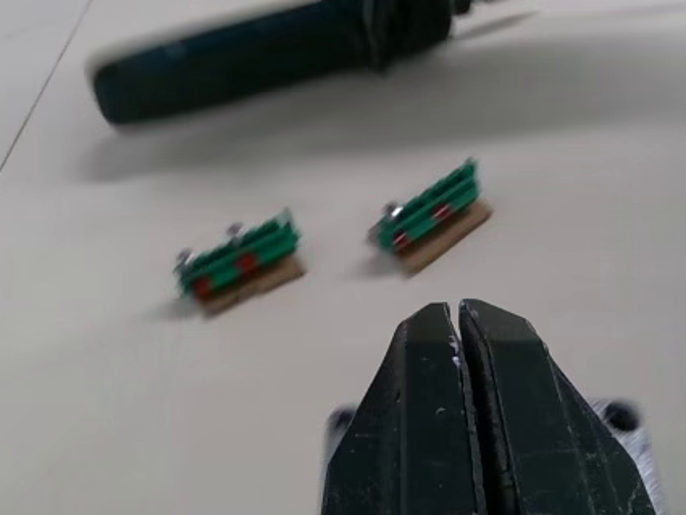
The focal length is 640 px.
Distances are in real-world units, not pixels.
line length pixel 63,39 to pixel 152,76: 16.0 centimetres
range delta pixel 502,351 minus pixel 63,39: -34.9 centimetres
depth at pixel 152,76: 30.2 centimetres
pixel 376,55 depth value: 30.2 centimetres
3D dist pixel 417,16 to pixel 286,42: 6.2 centimetres
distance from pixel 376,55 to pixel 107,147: 14.1 centimetres
